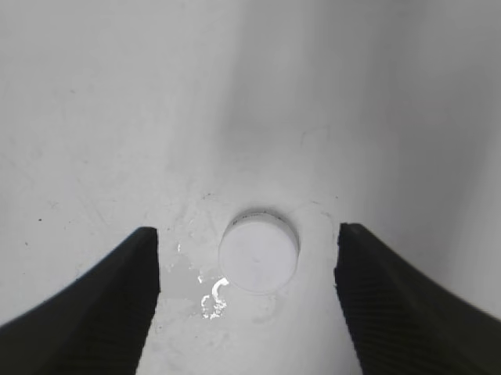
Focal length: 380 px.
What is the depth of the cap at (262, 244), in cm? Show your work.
True size ≈ 4.0 cm
Opposite edges: (244, 289), (276, 212)
Size in the image = √((276 - 244)² + (289 - 212)²) = 83 px
Distance from the camera = focal length × true size / size in the image = 380 × 4.0 / 83 = 18.3 cm
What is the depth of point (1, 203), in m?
0.207
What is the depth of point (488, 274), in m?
0.176
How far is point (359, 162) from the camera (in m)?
0.180
